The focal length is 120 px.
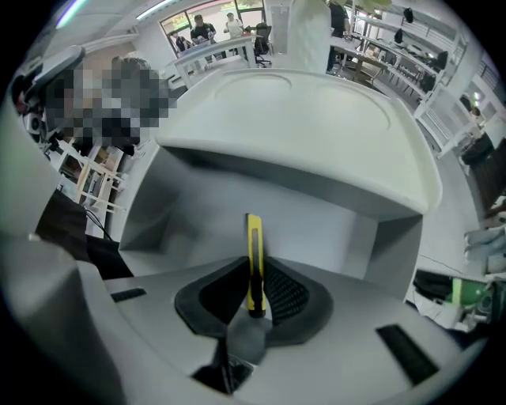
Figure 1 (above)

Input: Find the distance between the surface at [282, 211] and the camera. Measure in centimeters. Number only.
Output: 11.1
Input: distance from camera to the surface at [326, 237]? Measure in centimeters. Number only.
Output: 9.9
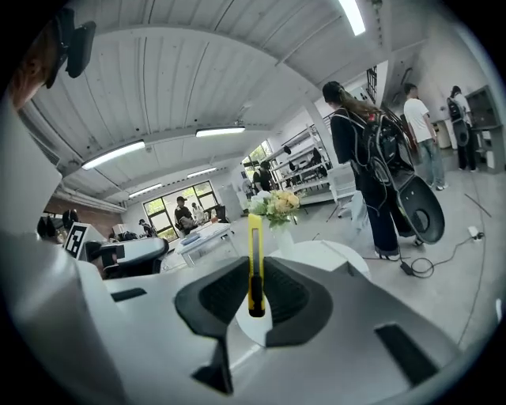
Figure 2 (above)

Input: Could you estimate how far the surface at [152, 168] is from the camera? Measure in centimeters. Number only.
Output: 283.3
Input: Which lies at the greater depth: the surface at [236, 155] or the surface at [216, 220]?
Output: surface at [236, 155]
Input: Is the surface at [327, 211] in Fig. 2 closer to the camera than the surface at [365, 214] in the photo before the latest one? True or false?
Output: False.
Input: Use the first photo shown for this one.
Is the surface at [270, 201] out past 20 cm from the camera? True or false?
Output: False.
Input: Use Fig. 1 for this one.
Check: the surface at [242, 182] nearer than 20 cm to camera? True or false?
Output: True.
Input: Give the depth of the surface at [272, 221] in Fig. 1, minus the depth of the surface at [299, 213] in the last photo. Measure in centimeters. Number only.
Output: -279.1
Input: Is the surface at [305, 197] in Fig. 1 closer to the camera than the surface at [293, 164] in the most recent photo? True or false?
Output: True.
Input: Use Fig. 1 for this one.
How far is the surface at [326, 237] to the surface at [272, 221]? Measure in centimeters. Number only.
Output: 5.2
